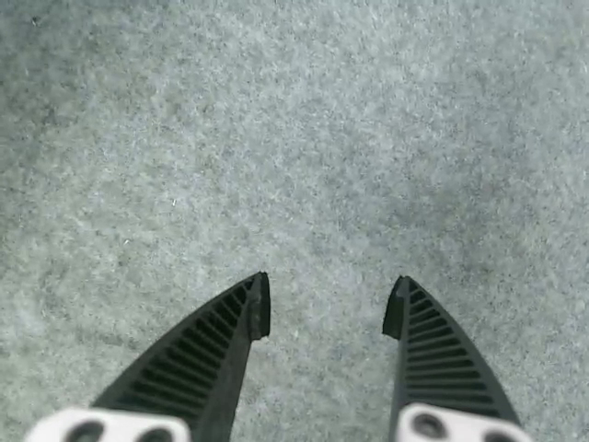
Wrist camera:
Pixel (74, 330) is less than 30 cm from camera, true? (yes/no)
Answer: yes
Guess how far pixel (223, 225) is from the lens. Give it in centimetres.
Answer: 25.2 cm
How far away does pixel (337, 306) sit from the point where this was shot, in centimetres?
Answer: 26.7 cm
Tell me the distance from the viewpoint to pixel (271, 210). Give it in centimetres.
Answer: 25.6 cm
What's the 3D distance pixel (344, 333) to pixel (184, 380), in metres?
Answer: 0.194 m
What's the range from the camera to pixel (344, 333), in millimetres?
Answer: 269 mm
